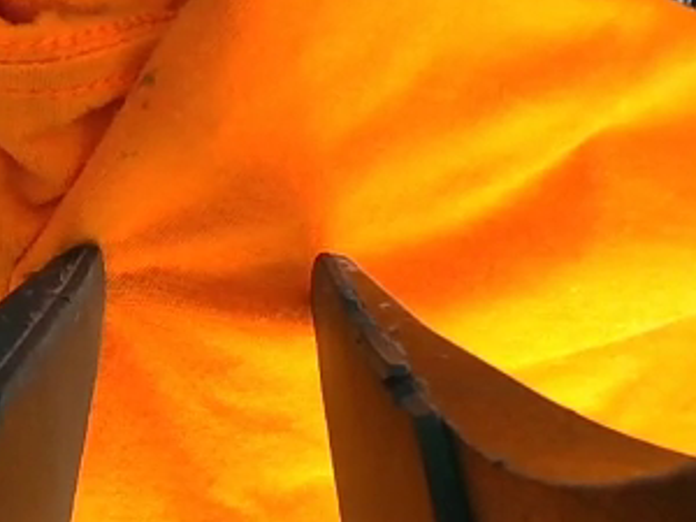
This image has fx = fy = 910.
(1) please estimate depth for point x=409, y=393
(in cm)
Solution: 9.3
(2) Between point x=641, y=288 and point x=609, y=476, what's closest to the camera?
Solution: point x=609, y=476
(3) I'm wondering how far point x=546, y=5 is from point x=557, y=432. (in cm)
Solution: 9.2
